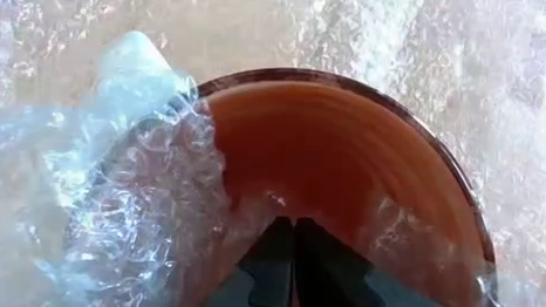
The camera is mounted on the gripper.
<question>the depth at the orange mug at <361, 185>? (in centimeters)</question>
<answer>13.2 centimeters from the camera.</answer>
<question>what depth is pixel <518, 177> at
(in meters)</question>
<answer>Pixel <518, 177> sits about 0.169 meters away.</answer>
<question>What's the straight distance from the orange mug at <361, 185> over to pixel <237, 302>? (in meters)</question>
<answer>They're about 0.082 meters apart.</answer>
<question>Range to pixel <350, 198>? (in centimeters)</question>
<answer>About 13.5 centimeters from the camera.</answer>
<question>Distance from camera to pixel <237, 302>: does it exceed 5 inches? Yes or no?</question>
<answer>no</answer>
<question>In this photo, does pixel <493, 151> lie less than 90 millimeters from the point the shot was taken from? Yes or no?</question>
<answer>no</answer>
